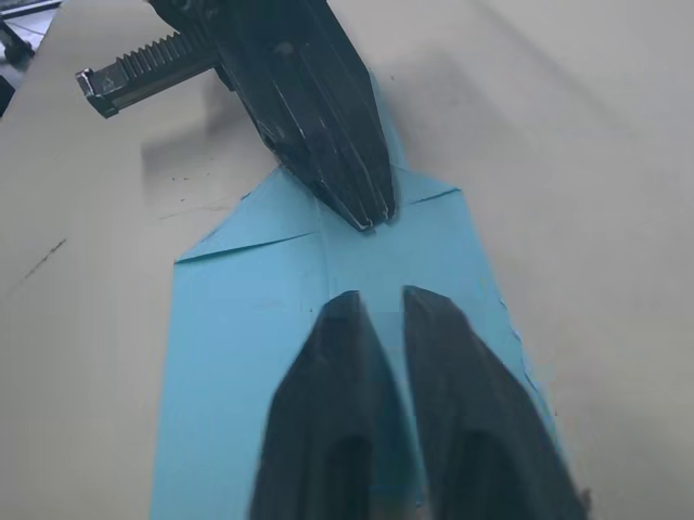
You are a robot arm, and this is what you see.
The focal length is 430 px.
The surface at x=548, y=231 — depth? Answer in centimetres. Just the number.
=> 12.3
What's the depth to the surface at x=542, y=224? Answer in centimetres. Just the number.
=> 12.4
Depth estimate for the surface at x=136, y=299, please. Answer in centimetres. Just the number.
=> 12.8
